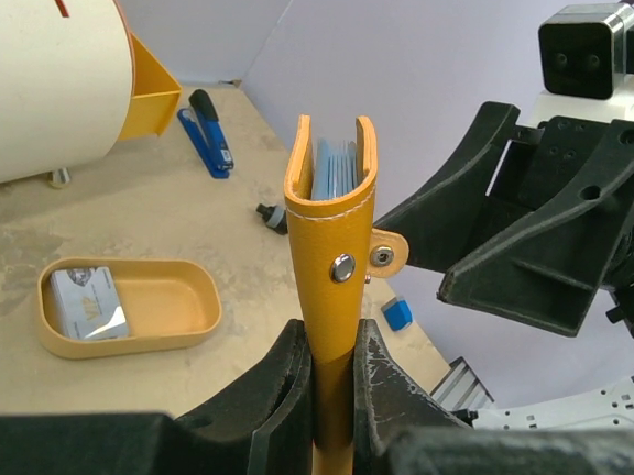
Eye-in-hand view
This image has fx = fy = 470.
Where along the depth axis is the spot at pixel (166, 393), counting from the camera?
53.2cm.

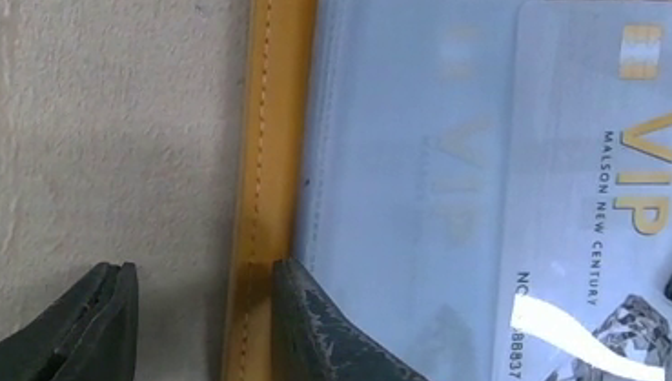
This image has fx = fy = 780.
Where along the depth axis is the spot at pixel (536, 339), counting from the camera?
17.6cm.

